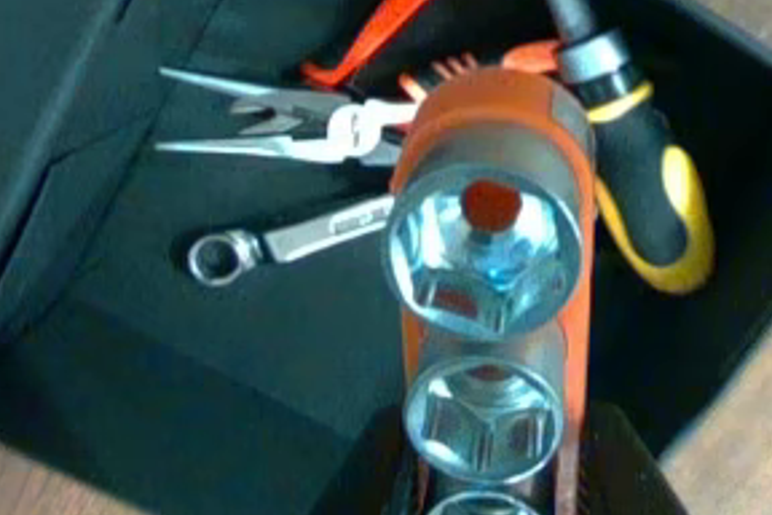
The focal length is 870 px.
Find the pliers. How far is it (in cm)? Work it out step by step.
Position in the image: (323, 127)
Edges: (284, 157), (289, 91)
Apparent size = √((289 - 284)² + (157 - 91)²) = 66 px
True size ≈ 2.1 cm
Distance from the camera = focal length · true size / apparent size = 870 · 2.1 / 66 = 27.7 cm
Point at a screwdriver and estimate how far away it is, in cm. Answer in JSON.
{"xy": [650, 181], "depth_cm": 25.3}
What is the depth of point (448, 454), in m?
0.08
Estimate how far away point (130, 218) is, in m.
0.30
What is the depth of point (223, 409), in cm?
29.6
